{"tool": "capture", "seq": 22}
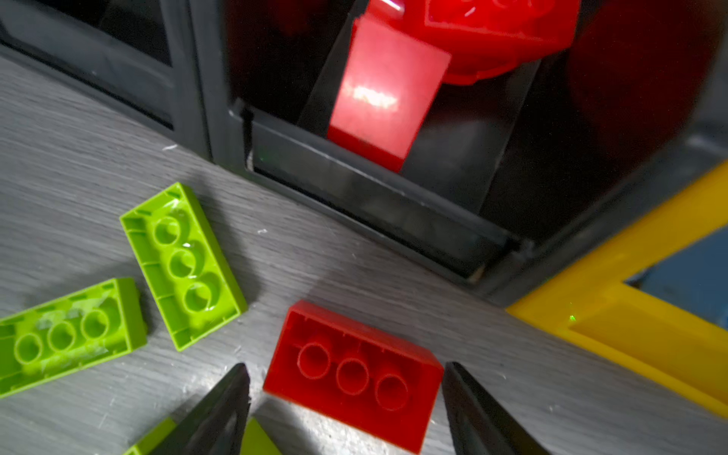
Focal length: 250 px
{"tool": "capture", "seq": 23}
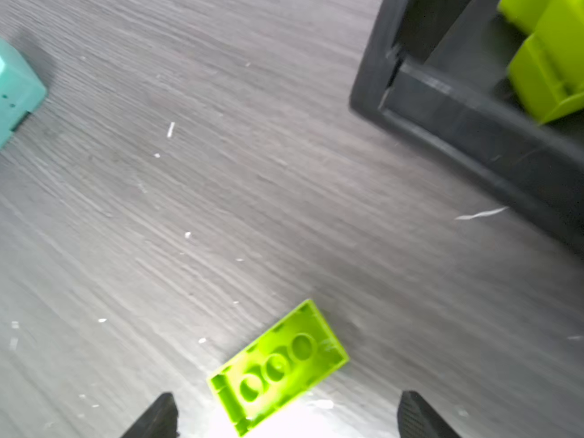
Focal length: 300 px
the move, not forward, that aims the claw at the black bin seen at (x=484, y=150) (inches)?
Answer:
right 3 and up 2
